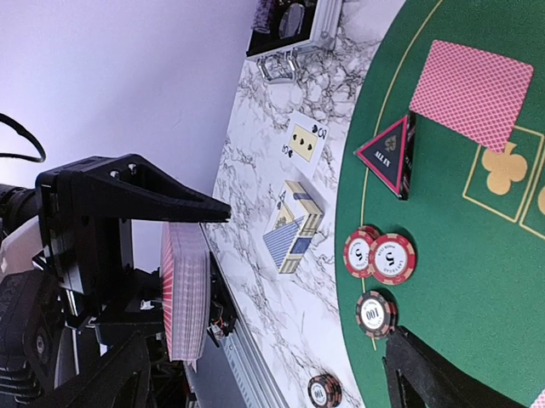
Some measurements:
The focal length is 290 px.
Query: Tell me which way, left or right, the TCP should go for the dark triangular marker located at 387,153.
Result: right
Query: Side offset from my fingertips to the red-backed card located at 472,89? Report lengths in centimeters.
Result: right: 14.1 centimeters
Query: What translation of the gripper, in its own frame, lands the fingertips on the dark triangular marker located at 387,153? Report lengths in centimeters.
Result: right: 9.6 centimeters, up: 2.7 centimeters, forward: 15.0 centimeters
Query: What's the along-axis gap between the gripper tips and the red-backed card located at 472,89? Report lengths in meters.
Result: 0.112 meters
